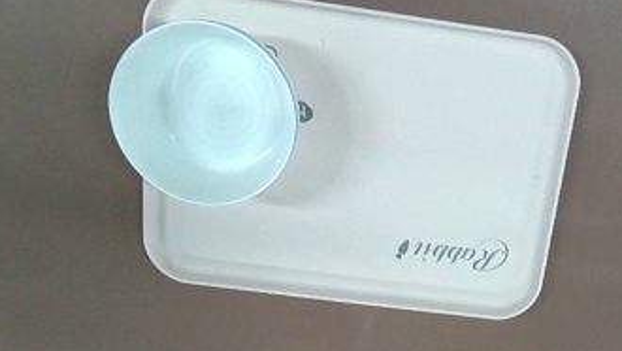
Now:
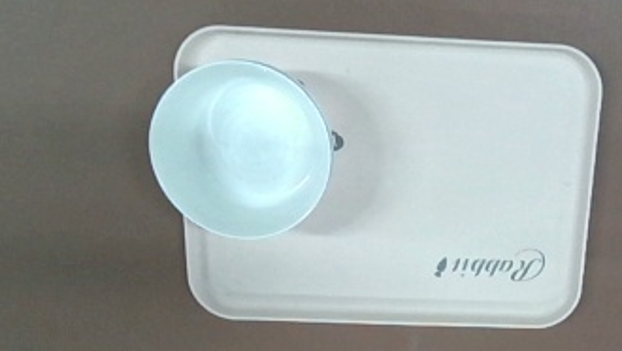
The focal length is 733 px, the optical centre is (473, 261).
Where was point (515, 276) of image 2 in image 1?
[477, 265]
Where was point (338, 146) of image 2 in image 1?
[306, 117]
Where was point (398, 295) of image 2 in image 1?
[357, 273]
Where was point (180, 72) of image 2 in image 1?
[148, 26]
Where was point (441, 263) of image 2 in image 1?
[403, 245]
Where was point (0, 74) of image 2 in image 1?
out of view
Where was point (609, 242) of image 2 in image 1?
[574, 240]
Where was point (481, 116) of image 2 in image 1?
[455, 100]
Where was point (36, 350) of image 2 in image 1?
out of view
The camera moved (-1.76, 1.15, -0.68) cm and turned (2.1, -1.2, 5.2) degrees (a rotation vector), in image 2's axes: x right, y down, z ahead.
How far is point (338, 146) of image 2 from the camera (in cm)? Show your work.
Match in image 1: (306, 117)
Lens distortion: small
Corrected for the turn = (306, 117) rotated by (-2.1, 1.2, -5.2) degrees = (312, 160)
Disparity in x = 312 − 338 = -26 px
Pixels from centre = 312 − 473 = -161 px
Depth = (focal length × move right − pixels from centre × move ahead) / disparity = (733 × (-1.76) − (-161) × (-0.68)) / (-26) = (-1290.08 − 109.48) / (-26) = -1399.56 / (-26) = 53.8 cm
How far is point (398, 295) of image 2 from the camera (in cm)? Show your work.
Match in image 1: (357, 273)
Lens distortion: small
Corrected for the turn = (357, 273) rotated by (-2.1, 1.2, -5.2) degrees = (375, 310)
Disparity in x = 375 − 398 = -23 px
Pixels from centre = 375 − 473 = -98 px
Depth = (focal length × move right − pixels from centre × move ahead) / disparity = (733 × (-1.76) − (-98) × (-0.68)) / (-23) = (-1290.08 − 66.64) / (-23) = -1356.72 / (-23) = 59.0 cm
